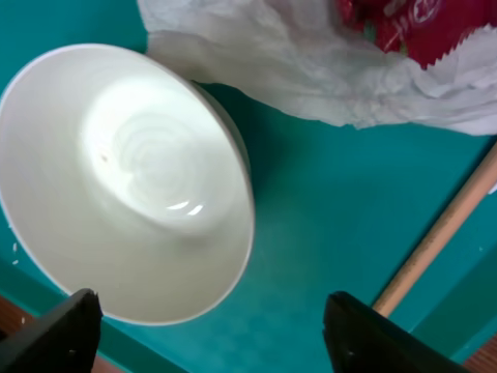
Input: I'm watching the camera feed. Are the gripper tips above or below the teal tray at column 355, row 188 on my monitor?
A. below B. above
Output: A. below
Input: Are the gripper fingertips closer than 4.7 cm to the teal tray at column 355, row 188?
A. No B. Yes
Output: A. No
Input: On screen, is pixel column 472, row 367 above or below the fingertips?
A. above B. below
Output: B. below
